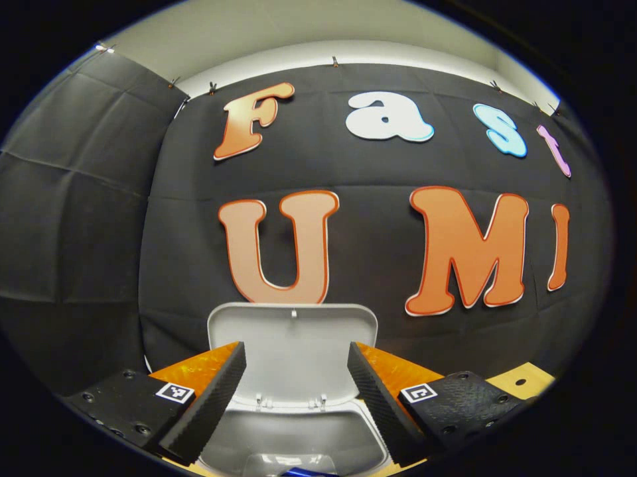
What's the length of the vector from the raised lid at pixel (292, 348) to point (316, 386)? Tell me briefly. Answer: Straight line: 94 mm.
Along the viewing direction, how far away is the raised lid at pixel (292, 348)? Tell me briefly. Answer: About 228 mm from the camera.
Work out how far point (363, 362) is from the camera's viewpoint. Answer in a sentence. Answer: It's about 112 mm away.
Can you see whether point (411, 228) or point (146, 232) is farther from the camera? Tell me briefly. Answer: Point (146, 232).
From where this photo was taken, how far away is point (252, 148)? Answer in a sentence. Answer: It's 566 mm away.
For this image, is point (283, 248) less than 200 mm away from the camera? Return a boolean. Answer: False
